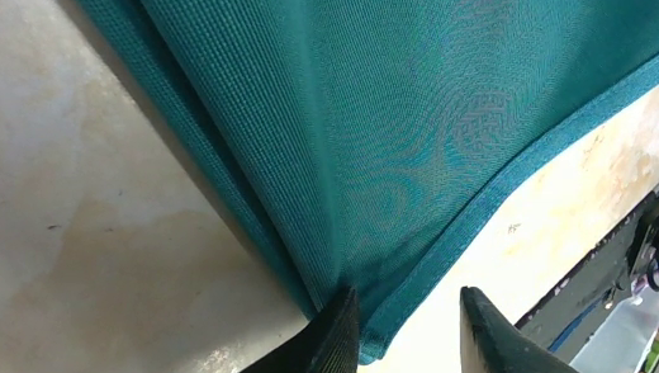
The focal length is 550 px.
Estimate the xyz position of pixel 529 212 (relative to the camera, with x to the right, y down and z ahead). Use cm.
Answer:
(8.4, 1.1, 22.2)

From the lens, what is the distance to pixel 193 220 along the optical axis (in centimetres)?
10.5

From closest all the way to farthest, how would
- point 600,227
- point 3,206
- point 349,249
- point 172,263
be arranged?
point 3,206 → point 172,263 → point 349,249 → point 600,227

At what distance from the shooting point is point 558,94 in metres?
0.179

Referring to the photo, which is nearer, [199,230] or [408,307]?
[199,230]

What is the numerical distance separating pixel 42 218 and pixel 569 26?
0.504ft

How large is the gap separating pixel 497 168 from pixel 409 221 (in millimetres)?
41

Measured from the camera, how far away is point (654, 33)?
184 mm

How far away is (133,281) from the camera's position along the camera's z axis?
4.03 inches

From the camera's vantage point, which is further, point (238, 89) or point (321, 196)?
point (321, 196)

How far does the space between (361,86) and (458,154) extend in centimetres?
4.8

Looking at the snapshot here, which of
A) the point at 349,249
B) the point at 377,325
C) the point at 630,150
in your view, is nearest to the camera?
the point at 349,249

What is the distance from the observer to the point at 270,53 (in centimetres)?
9.7

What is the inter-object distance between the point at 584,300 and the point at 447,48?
0.952 feet

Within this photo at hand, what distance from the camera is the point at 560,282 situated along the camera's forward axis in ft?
1.009

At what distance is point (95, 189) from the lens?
0.091 meters

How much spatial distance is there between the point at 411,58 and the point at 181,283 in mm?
69

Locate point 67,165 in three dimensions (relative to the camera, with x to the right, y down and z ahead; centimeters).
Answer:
(-3.8, -0.3, 8.7)

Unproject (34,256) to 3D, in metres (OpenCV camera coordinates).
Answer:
(-0.044, 0.011, 0.088)

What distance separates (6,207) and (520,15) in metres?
0.127

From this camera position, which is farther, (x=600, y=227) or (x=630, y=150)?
(x=600, y=227)

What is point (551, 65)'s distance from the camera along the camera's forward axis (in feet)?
0.560

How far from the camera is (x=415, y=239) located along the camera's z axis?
0.158 metres
